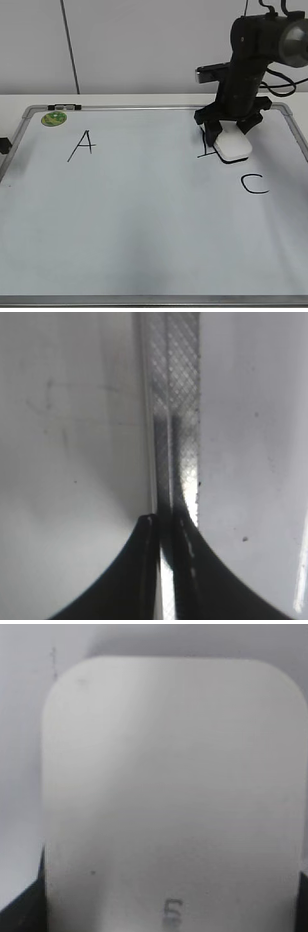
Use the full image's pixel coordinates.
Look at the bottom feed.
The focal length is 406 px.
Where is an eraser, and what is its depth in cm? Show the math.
Position in the image: (171, 832)
Endpoints: (45, 839), (302, 839)
Size in pixels = 302 - 45 = 257 px
Actual size ~ 6.2 cm
Depth = focal length * actual size / size in pixels = 406 * 6.2 / 257 = 9.8 cm
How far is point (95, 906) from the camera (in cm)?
10.0
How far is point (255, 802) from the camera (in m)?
0.097
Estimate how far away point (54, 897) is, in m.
0.098
